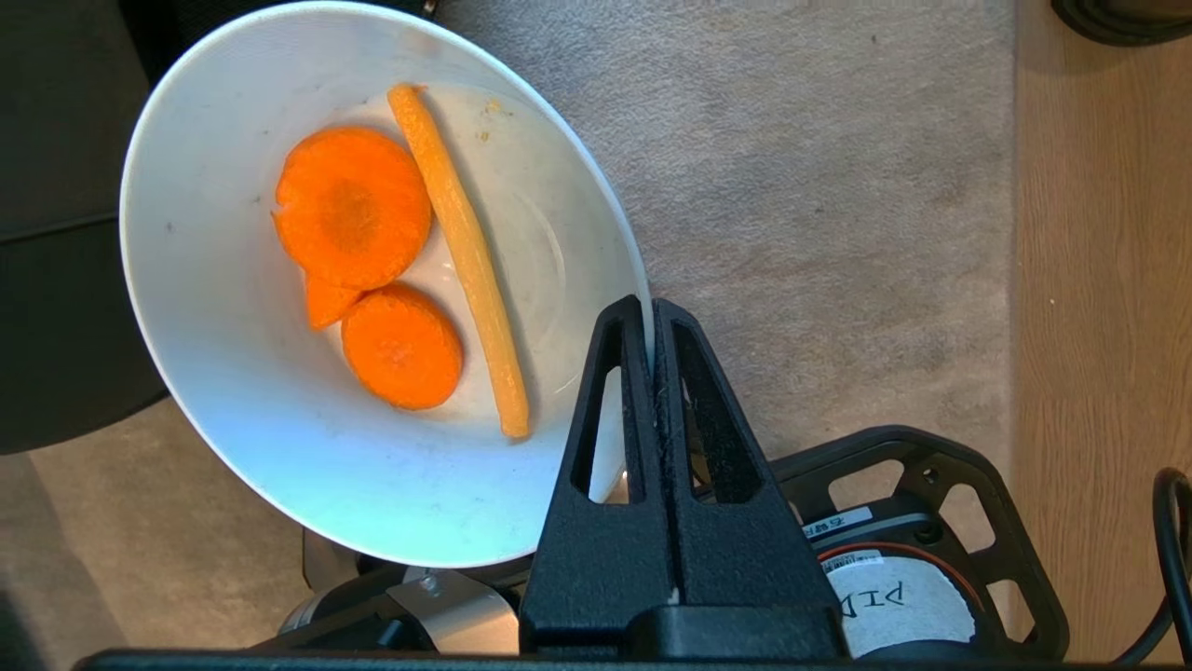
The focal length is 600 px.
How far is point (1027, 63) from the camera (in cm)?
64.6
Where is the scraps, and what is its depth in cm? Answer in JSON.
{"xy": [355, 209], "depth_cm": 15.1}
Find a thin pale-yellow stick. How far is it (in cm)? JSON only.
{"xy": [461, 252], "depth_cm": 15.2}
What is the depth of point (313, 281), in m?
0.16
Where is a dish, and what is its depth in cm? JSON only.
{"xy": [234, 373], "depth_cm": 15.2}
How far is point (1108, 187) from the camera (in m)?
0.68
